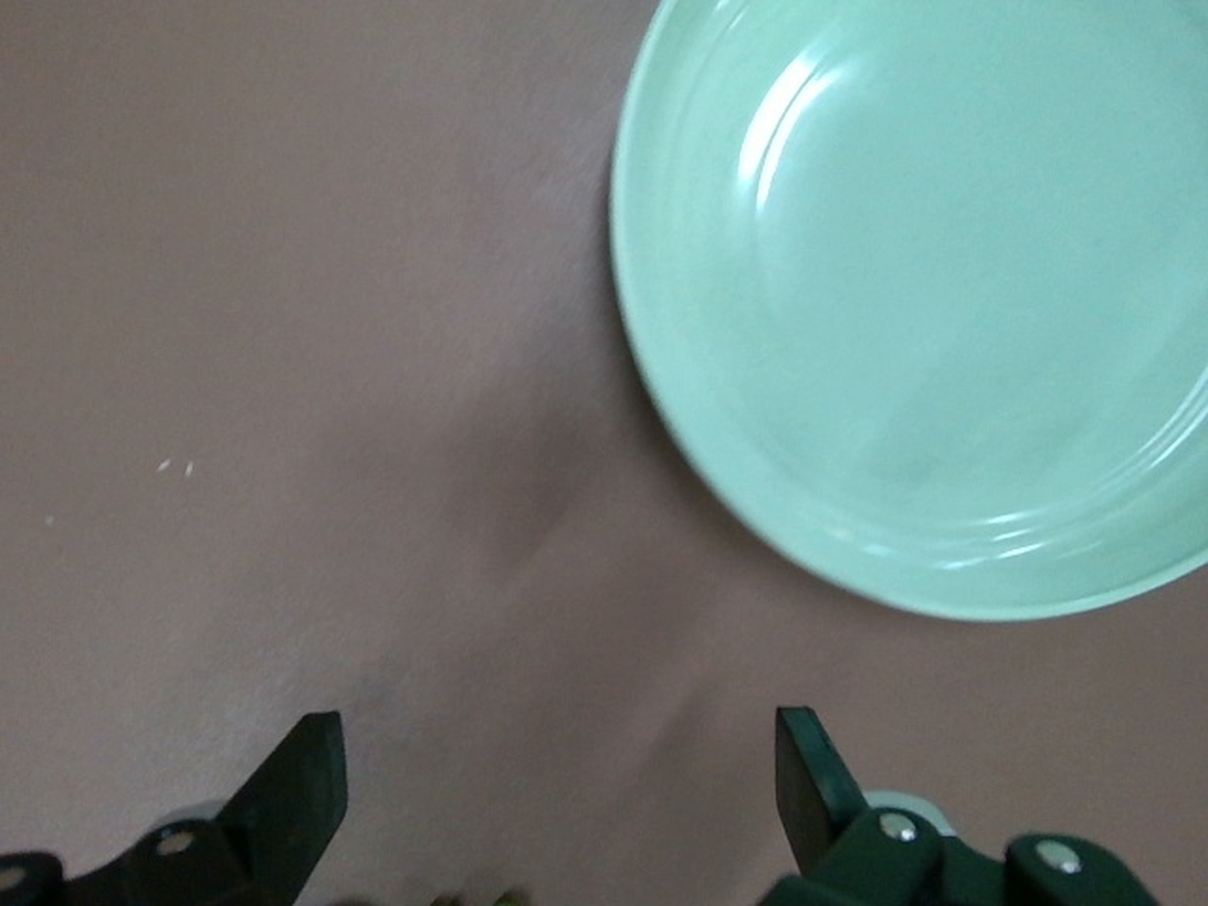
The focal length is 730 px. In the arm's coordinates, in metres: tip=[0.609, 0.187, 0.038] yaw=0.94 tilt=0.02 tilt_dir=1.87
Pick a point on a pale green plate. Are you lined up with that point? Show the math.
Pale green plate: at (912, 225)
Going straight down, the gripper lands at: (567, 650)
Error right in the image ≈ 0.095 m
Error up in the image ≈ 0.116 m
Image right, in the arm's axes = (cos(yaw), sin(yaw)) = (cos(0.94), sin(0.94)) = (0.590, 0.808)
Image up, in the arm's axes = (-sin(yaw), cos(yaw)) = (-0.808, 0.590)
Move = error right * image right + error up * image up = 0.095 * (0.590, 0.808) + 0.116 * (-0.808, 0.590) = (-0.038, 0.145) m
Target = tip + move = (0.609, 0.187) + (-0.038, 0.145) = (0.571, 0.332) m
Length of the move = sqrt((-0.038)^2 + 0.145^2) = 0.150 m
Lined up (within 0.02 m)? 0.150 >= 0.02, so no
